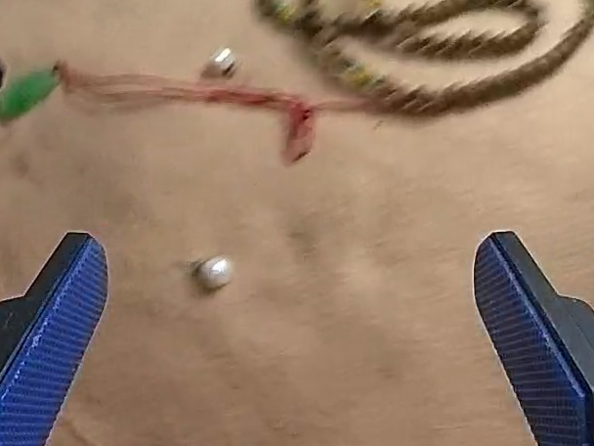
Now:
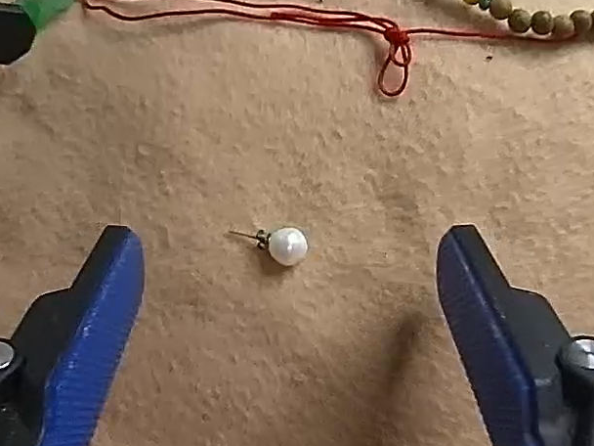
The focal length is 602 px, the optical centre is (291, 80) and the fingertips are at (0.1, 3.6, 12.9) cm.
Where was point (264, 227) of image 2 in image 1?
[200, 257]
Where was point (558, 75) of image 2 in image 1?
[436, 137]
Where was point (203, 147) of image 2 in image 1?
[156, 197]
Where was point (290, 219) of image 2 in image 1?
[220, 251]
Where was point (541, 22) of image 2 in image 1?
[421, 96]
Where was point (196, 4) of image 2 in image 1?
[152, 84]
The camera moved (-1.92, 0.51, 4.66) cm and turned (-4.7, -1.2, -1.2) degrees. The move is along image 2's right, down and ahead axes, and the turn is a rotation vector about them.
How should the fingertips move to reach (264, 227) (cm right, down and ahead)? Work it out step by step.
In image 1: (200, 257)
Lens distortion: small
With the camera's turn undone = (200, 257) rotated by (4.7, 1.2, 1.2) degrees = (211, 202)
Disparity in x = 211 - 264 = -53 px
Pixels from centre = 211 - 291 = -80 px
Depth = (focal length · move right - pixels from centre · move ahead) / disparity = (602 · (-1.92) - (-80) · 4.66) / (-53) = (-1155.84 - (-372.8)) / (-53) = -783.04 / (-53) = 14.8 cm
Right of the camera = (x - centre x) · depth / focal length = (264 - 291) · 14.8 / 602 = -0.7 cm
Down from the camera = (y - centre y) · depth / focal length = (227 - 80) · 14.8 / 602 = 3.6 cm
Offset = (right, down, depth) - fingertips = (-0.7, 3.6, 14.8) - (0.1, 3.6, 12.9) = (-0.8, 0.0, 1.9) cm
Between the fingers? no
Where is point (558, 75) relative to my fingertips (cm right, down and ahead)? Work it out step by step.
In image 1: (436, 137)
Lens distortion: too large to triangulate
Depth by eye ≈ 14.9 cm
Right of the camera ≈ 7.1 cm
Down from the camera ≈ -0.1 cm
Offset = (right, down, depth) - fingertips = (7.1, -0.1, 14.9) - (0.1, 3.6, 12.9) = (7.0, -3.7, 2.0) cm
Between the fingers? no
